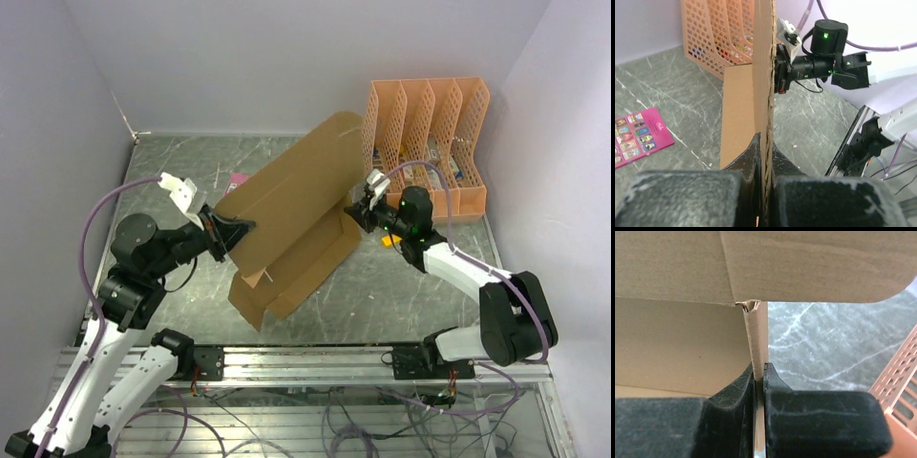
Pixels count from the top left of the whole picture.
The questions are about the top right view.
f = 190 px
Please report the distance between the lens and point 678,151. 46.5 cm
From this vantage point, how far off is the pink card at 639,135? 45.7 cm
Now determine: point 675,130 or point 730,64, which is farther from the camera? point 730,64
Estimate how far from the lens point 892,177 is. 65.0 cm
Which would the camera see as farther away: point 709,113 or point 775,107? point 775,107
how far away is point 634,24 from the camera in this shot 56.1 cm
